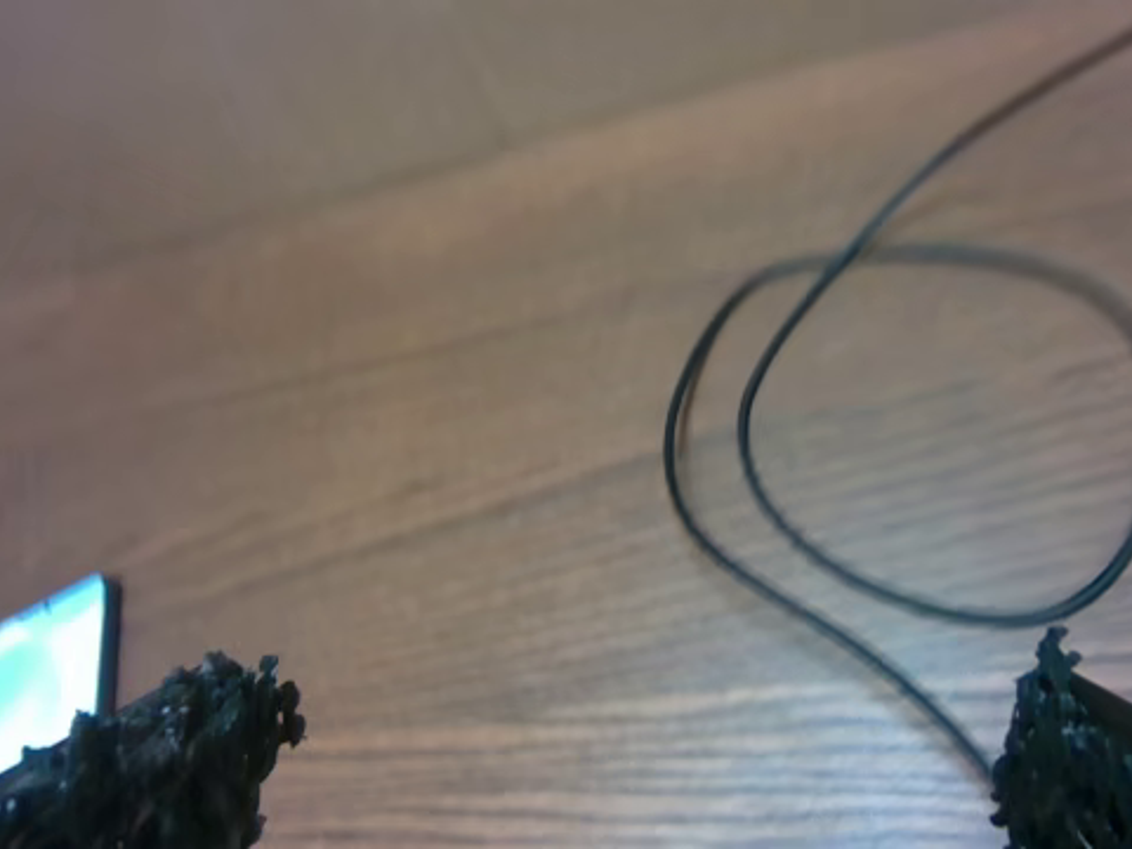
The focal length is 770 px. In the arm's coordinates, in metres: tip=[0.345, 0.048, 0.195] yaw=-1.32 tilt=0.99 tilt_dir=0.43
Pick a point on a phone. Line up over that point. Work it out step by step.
Phone: at (50, 652)
Spot straight below the gripper: (806, 817)
Error right in the image ≈ -0.380 m
Error up in the image ≈ 0.078 m
Image right, in the arm's axes = (cos(yaw), sin(yaw)) = (cos(-1.32), sin(-1.32)) = (0.248, -0.969)
Image up, in the arm's axes = (-sin(yaw), cos(yaw)) = (0.969, 0.248)
Move = error right × image right + error up × image up = -0.380 × (0.248, -0.969) + 0.078 × (0.969, 0.248) = (-0.019, 0.388) m
Target = tip + move = (0.345, 0.048) + (-0.019, 0.388) = (0.326, 0.436) m
Distance to move = √((-0.019)² + 0.388²) = 0.388 m
Lined up before moving (within 0.02 m)? 0.388 ≥ 0.02, so no
